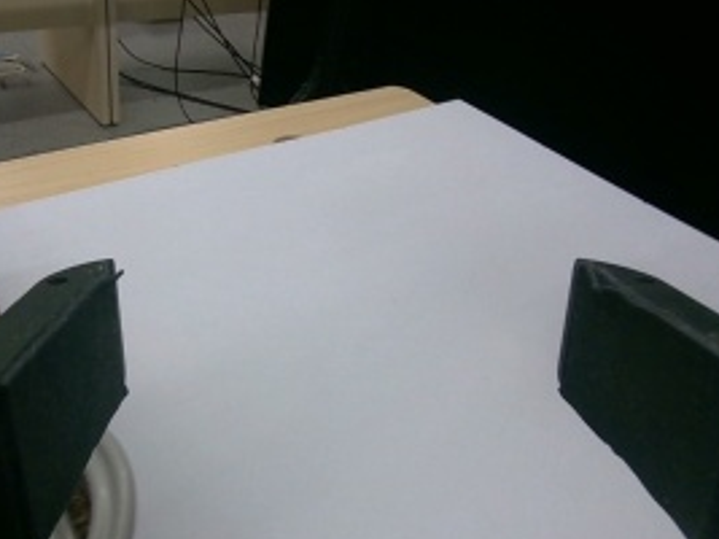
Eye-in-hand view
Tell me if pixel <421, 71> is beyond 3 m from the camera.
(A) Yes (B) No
B
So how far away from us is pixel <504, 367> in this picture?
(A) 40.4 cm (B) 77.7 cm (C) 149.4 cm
A
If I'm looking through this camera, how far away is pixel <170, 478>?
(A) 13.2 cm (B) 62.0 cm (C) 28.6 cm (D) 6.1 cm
C
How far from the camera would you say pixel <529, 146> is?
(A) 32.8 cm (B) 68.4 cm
B
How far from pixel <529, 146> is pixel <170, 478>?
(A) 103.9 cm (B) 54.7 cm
B
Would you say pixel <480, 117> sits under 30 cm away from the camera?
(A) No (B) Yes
A
